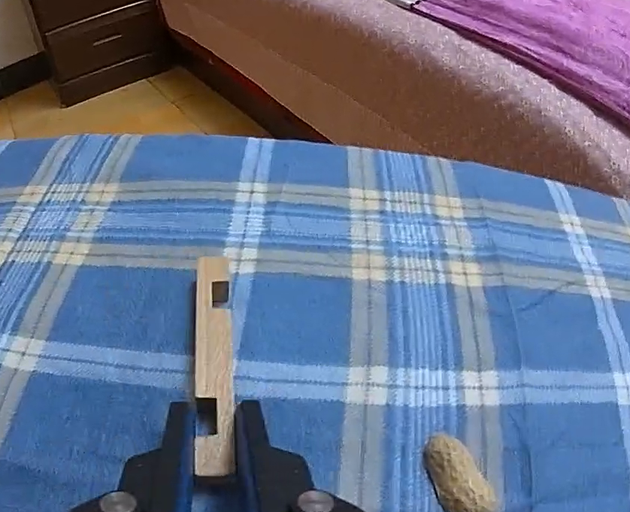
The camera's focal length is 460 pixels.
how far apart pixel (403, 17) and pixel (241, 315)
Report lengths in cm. A string stretched from pixel (403, 17) to pixel (241, 315) would measure 69.5 centimetres.
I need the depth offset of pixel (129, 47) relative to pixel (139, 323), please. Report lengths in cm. From the camera, pixel (129, 47) is more distant than pixel (139, 323) by 120.5 centimetres.
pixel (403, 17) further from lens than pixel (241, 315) Yes.
